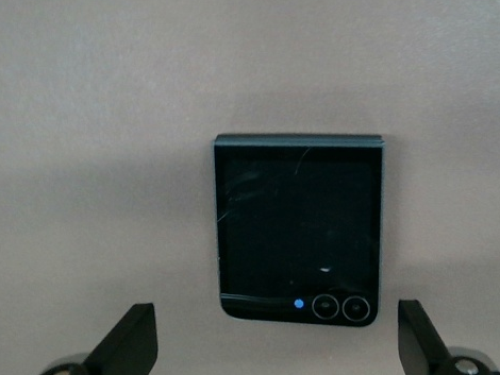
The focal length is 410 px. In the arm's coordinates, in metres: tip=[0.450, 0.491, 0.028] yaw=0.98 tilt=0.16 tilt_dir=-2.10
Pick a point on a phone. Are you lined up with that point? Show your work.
Phone: at (299, 231)
Going straight down, the gripper lands at: (284, 293)
Error right in the picture ≈ 0.007 m
Error up in the picture ≈ 0.027 m
Picture right, in the arm's axes = (cos(yaw), sin(yaw)) = (cos(0.98), sin(0.98)) = (0.557, 0.830)
Picture up, in the arm's axes = (-sin(yaw), cos(yaw)) = (-0.830, 0.557)
Move = error right × picture right + error up × picture up = 0.007 × (0.557, 0.830) + 0.027 × (-0.830, 0.557) = (-0.019, 0.021) m
Goal = tip + move = (0.450, 0.491) + (-0.019, 0.021) = (0.431, 0.512) m
Length of the move = √((-0.019)² + 0.021²) = 0.028 m
Lined up (within 0.02 m)? 0.028 ≥ 0.02, so no
